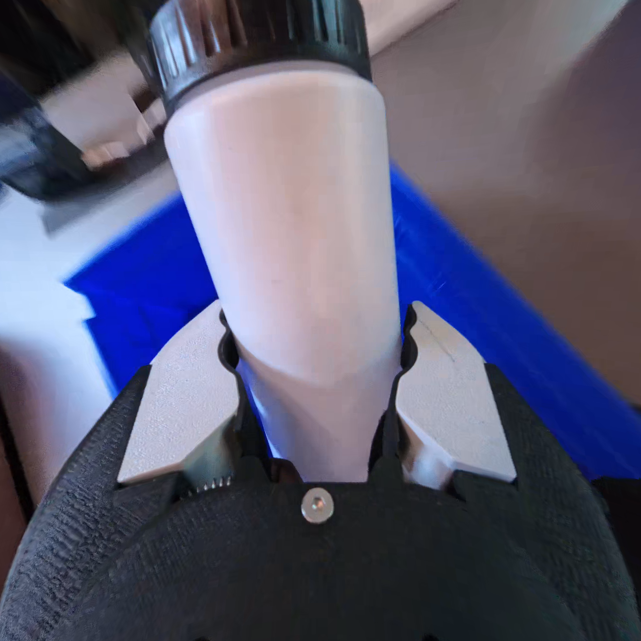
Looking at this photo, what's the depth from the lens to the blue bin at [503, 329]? 161 mm
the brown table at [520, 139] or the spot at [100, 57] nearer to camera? the brown table at [520, 139]
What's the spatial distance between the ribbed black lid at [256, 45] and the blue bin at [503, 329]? 173 mm
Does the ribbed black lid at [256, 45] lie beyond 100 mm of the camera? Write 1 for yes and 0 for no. 0
